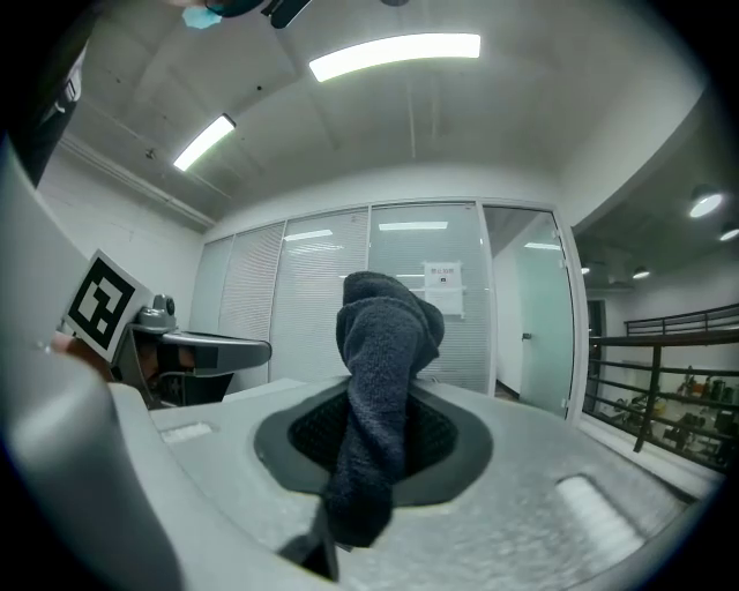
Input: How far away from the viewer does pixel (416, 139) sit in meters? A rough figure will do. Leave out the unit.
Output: 1.8
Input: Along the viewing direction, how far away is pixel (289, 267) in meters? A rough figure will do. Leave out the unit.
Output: 1.9
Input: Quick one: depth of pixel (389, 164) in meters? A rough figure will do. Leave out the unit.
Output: 1.9
